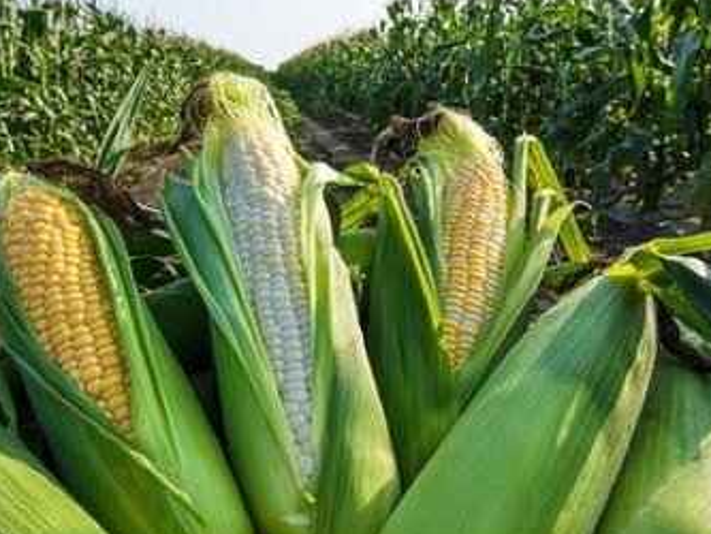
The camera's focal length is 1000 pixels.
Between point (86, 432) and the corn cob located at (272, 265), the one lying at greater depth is the corn cob located at (272, 265).
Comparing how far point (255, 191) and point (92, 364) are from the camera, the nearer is point (92, 364).
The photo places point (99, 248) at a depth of 41.0 centimeters.
